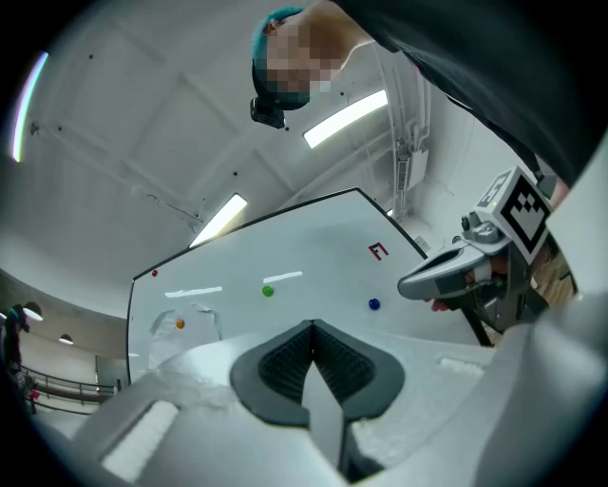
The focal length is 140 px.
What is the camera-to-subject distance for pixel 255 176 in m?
2.219

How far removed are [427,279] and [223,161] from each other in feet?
8.433

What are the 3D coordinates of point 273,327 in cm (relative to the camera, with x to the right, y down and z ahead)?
(-8.7, 20.8, 33.1)

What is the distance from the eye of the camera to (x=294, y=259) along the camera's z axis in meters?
0.443

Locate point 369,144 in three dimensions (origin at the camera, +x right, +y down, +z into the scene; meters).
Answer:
(1.109, -1.830, 2.150)

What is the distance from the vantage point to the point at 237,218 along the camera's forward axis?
2.658m

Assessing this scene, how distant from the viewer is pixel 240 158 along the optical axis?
1904 millimetres

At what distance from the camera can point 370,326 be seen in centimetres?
31.2

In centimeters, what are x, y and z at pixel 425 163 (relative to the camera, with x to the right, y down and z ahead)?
(253.4, -178.1, 232.0)

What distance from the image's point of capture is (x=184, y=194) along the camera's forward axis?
1865 mm

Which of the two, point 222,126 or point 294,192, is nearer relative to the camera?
point 222,126

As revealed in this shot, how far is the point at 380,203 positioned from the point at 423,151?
169.3cm

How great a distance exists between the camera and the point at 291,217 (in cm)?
55.3

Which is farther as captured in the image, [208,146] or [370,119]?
[370,119]

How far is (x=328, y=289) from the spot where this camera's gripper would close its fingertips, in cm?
28.2

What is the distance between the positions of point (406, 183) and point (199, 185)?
4014 millimetres

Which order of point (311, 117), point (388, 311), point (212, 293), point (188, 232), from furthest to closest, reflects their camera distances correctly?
point (188, 232)
point (311, 117)
point (212, 293)
point (388, 311)

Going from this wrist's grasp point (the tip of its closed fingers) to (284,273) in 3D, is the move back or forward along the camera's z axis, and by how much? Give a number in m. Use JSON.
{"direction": "forward", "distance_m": 0.308}

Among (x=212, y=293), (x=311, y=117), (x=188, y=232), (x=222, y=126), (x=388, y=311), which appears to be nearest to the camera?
(x=388, y=311)

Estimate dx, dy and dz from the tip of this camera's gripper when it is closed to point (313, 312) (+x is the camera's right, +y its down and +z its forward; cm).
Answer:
(0.9, 11.8, 23.8)

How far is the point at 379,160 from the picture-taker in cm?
253.1

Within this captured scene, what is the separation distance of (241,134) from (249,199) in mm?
1119

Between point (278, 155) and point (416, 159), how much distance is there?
2628 millimetres

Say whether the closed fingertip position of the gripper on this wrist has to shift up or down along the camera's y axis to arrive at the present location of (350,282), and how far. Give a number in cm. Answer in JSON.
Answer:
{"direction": "down", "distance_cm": 5.1}

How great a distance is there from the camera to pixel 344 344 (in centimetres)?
6.9

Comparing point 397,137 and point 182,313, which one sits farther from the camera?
point 397,137

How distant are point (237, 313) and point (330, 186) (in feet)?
8.513
